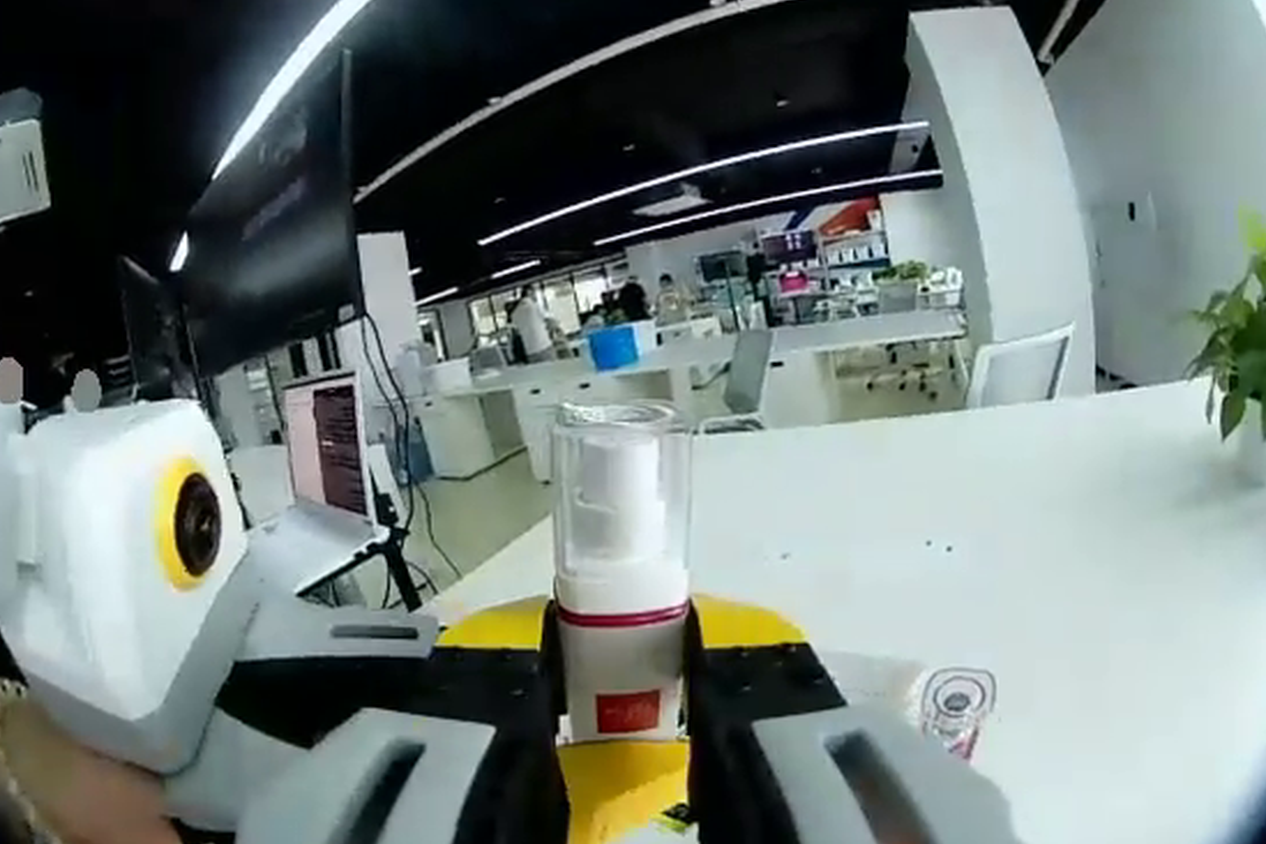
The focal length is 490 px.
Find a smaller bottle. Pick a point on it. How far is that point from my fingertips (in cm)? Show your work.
Where the fingertips would meet: at (665, 583), depth ~ 12.8 cm
Smaller bottle: at (621, 455), depth ~ 9.0 cm
Forward = object depth - fingertip depth = 9.0 - 12.8 = -3.8 cm
Right of the fingertips ~ -1.2 cm
Down from the fingertips ~ -4.2 cm
Distance = sqrt(forward**2 + right**2 + down**2) = sqrt((-3.8)**2 + (-1.2)**2 + (-4.2)**2) = 5.8 cm
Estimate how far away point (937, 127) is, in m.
2.101
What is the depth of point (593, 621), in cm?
9.4
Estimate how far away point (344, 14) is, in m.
1.220
